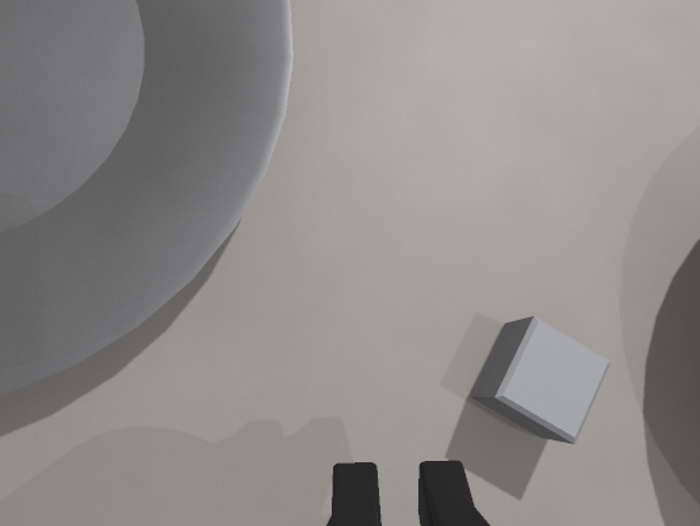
foreground pick, the block at (540, 380) vs pixel (615, 172) - The block at (540, 380)
closer one (pixel (477, 33), pixel (515, 366)) - Pixel (515, 366)
Distance (the block at (540, 380), pixel (477, 33)) - 12cm
pixel (52, 16) distance from lens - 19cm
depth at pixel (206, 44) - 19cm
